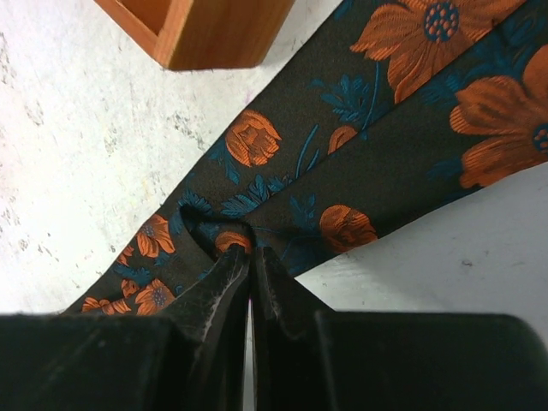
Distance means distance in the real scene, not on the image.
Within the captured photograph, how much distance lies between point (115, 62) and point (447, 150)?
0.546 feet

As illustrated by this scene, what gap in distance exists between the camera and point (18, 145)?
0.284 meters

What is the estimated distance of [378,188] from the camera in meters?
0.128

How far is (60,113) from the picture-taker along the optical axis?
0.235 metres

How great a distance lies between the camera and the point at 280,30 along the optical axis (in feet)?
0.445

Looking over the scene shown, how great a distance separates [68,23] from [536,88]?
0.224 meters

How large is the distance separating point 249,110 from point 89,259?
19.9cm

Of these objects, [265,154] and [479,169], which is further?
[265,154]

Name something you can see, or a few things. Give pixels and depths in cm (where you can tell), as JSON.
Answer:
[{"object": "flowered tie", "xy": [402, 128]}, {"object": "orange compartment tray", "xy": [215, 38], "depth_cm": 11.2}]

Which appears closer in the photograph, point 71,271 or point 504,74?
point 504,74

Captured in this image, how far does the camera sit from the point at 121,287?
24.7 cm

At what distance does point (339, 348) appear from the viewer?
31mm

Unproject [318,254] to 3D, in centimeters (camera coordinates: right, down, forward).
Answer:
(1.7, 2.0, 15.0)

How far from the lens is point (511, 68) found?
99 millimetres

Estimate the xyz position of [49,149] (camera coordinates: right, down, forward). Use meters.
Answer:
(-0.162, -0.040, 0.258)

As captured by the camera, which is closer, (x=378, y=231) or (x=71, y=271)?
(x=378, y=231)

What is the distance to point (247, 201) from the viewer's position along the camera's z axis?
0.162 metres

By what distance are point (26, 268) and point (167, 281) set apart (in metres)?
0.236
